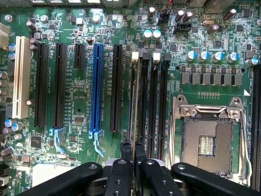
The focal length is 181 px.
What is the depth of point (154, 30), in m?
0.190
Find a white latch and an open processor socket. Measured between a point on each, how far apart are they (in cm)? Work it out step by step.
White latch: pixel (134, 56), depth ≈ 17.3 cm
Open processor socket: pixel (209, 141), depth ≈ 18.3 cm
Offset across the image ≈ 11.5 cm
Depth offset = 18.3 - 17.3 = 1.0 cm
Total distance = √(offset across the image² + depth offset²) = √(11.5² + 1.0²) = 11.5 cm
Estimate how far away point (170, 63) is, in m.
0.188
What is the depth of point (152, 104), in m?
0.186
